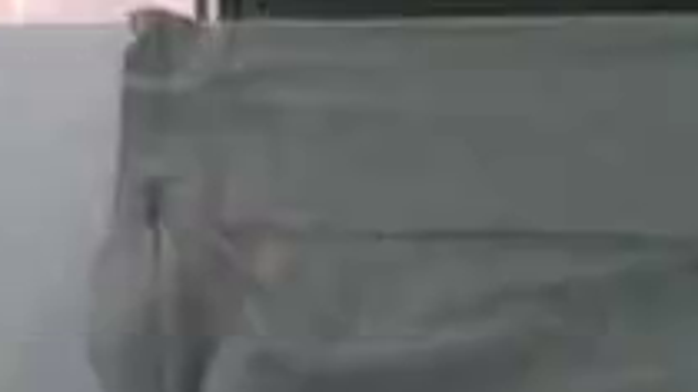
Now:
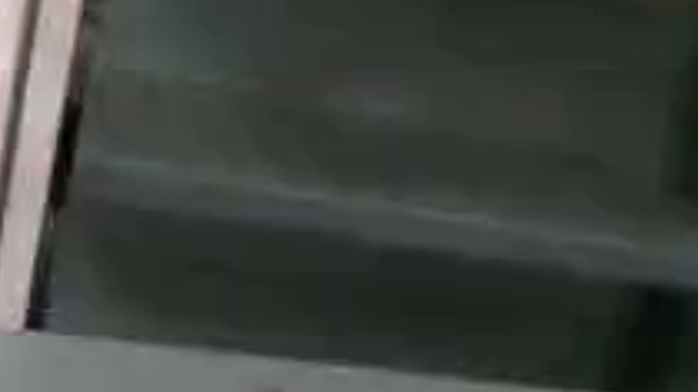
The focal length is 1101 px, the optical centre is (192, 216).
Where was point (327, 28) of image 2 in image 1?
out of view
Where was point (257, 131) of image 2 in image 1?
out of view
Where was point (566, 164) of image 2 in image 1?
out of view
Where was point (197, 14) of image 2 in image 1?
out of view
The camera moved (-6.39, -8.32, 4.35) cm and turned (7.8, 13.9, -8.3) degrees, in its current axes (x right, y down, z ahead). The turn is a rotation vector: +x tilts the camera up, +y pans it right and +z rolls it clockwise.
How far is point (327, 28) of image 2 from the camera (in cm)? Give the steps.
Same point in image 1: out of view, so can't triangulate
Depth by eye ≈ 141.9 cm
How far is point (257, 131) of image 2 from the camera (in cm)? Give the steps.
Same point in image 1: out of view, so can't triangulate
Depth by eye ≈ 126.5 cm
